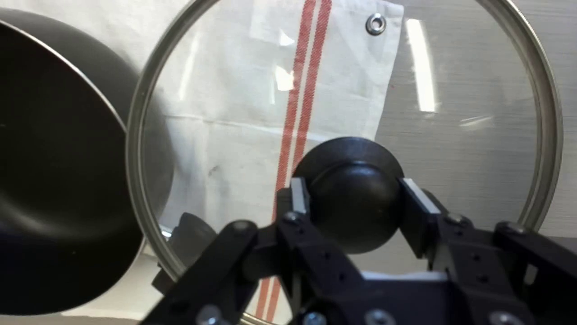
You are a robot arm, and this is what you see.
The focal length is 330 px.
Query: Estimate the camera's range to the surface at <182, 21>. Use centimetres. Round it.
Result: About 18 centimeters.
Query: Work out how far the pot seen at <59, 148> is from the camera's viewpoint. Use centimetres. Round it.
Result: I'd estimate 34 centimeters.
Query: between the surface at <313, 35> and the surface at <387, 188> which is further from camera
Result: Farther: the surface at <313, 35>
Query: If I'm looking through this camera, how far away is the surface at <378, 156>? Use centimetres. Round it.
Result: Close to 17 centimeters.
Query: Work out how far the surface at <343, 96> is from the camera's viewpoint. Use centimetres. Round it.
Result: Approximately 32 centimeters.
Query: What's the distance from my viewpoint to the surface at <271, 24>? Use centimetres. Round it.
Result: About 30 centimeters from the camera.
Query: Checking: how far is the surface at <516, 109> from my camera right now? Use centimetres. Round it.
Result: I'd estimate 33 centimeters.
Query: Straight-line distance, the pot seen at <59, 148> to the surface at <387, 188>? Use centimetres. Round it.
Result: Best guess: 34 centimeters.
